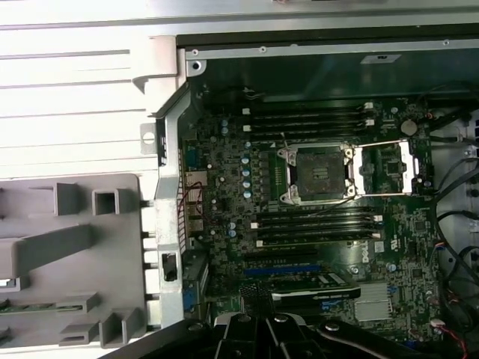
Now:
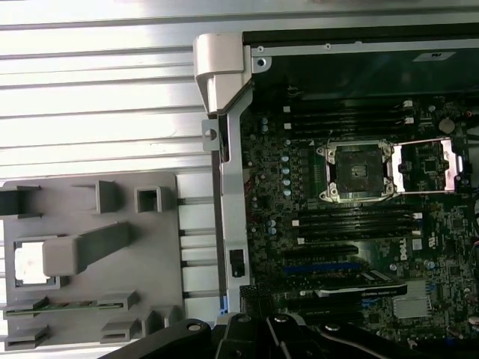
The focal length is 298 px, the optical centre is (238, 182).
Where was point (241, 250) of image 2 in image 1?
[174, 254]
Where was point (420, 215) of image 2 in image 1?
[380, 218]
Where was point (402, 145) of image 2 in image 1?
[363, 147]
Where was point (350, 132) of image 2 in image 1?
[312, 133]
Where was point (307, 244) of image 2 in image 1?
[267, 247]
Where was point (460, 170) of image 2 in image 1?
[417, 172]
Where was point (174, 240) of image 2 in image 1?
[136, 242]
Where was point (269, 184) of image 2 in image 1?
[230, 186]
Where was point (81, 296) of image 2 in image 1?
[42, 298]
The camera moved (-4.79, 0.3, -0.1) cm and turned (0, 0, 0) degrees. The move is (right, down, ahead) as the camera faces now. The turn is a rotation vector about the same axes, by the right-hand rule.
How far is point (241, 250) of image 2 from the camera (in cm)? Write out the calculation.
In image 1: (174, 254)
Lens distortion: small
Corrected for the turn = (174, 254) rotated by (0, 0, 0) degrees = (174, 254)
Shift in x = 174 - 241 = -67 px
Pixels from centre = 174 - 238 = -64 px
Depth = (focal length * move right - pixels from centre * move ahead) / shift = (298 * (-4.79) - (-64) * (-0.1)) / (-67) = (-1427.42 - 6.4) / (-67) = -1433.82 / (-67) = 21.4 cm
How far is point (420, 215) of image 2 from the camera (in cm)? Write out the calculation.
In image 1: (380, 218)
Lens distortion: small
Corrected for the turn = (380, 218) rotated by (0, 0, 0) degrees = (380, 218)
Shift in x = 380 - 420 = -40 px
Pixels from centre = 380 - 238 = 142 px
Depth = (focal length * move right - pixels from centre * move ahead) / shift = (298 * (-4.79) - 142 * (-0.1)) / (-40) = (-1427.42 - (-14.2)) / (-40) = -1413.22 / (-40) = 35.3 cm
